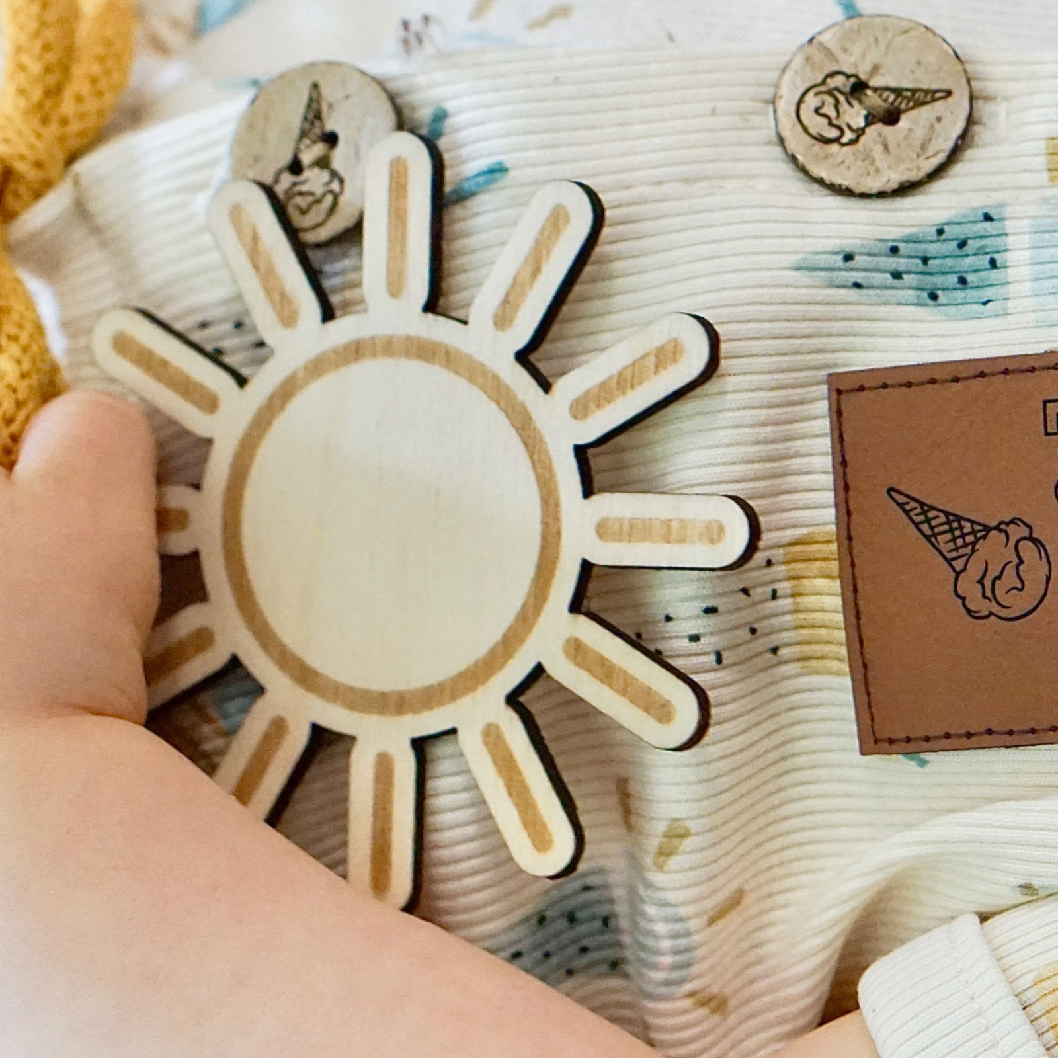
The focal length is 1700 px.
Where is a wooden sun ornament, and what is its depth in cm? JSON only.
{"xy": [416, 514], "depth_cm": 21.2}
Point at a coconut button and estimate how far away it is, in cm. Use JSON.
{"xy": [872, 106], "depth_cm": 21.2}
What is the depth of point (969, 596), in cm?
20.6
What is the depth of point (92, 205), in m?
0.23
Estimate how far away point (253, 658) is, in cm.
21.6
